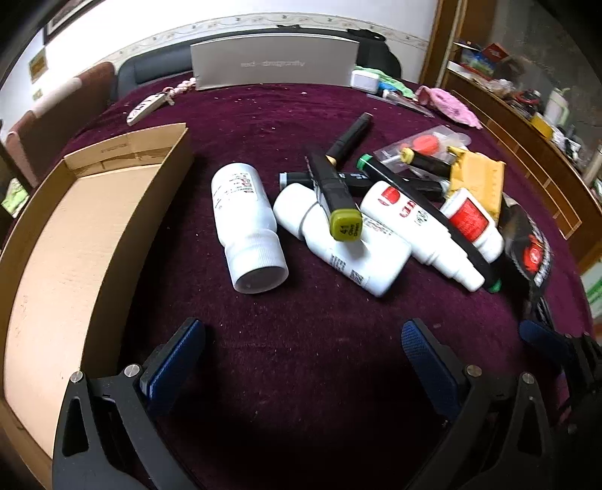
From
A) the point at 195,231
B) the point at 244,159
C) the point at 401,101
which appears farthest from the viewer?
the point at 401,101

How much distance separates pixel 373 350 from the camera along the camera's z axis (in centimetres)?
11.0

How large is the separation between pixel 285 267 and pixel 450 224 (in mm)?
119

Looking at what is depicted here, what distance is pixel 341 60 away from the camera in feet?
0.944

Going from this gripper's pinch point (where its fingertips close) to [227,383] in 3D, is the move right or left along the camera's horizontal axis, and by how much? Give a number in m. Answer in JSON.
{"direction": "left", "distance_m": 0.036}

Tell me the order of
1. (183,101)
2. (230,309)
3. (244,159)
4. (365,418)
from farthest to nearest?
(183,101) > (244,159) > (230,309) > (365,418)

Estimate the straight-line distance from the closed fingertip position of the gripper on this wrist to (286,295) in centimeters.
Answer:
1.6

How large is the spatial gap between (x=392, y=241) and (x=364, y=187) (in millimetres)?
74

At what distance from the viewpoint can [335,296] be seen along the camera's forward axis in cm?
12.6

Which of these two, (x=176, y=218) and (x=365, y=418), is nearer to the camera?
(x=365, y=418)

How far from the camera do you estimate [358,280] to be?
0.374 feet

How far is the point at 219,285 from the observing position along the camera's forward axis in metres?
0.124

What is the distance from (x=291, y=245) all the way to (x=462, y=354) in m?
0.130

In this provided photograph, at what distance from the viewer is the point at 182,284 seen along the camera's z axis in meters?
0.123

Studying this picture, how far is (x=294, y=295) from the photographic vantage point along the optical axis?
0.125 meters

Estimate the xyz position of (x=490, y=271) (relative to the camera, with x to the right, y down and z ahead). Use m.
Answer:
(0.136, 0.012, 0.125)

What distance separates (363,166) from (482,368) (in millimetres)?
166

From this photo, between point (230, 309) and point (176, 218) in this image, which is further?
point (176, 218)

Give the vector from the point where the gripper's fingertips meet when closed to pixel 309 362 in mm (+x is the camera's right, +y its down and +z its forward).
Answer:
(4, 18, -25)

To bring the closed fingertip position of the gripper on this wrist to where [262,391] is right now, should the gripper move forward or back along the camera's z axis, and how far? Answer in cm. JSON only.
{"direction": "back", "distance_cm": 3.5}

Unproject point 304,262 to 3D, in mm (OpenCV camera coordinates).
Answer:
(2, 5, 136)

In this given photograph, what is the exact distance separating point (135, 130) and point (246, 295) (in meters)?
0.316

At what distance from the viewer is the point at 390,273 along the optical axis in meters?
0.102

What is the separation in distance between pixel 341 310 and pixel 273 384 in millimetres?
53

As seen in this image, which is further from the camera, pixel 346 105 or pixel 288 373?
pixel 346 105

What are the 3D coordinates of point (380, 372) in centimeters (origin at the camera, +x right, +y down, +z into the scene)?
(4.0, 6.1, 10.3)

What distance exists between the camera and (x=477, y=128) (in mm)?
324
